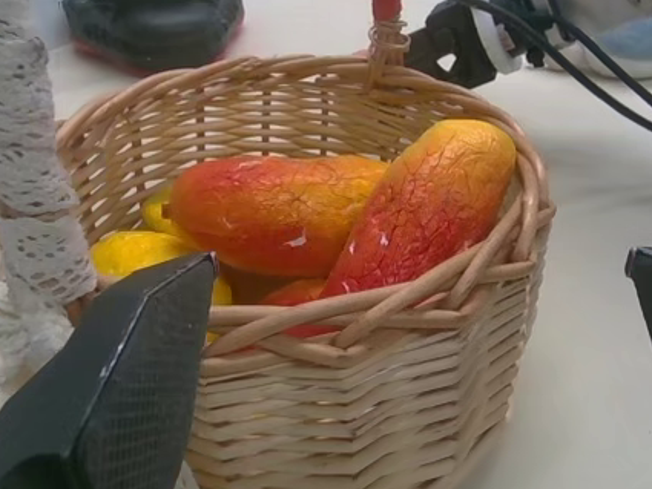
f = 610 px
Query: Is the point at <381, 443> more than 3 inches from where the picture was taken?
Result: yep
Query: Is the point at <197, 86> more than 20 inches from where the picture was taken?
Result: nope
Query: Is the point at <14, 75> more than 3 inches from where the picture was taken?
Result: yep
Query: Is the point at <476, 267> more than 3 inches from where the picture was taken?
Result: yep
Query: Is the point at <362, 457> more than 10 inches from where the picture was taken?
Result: nope
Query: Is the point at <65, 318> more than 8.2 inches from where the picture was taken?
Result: nope
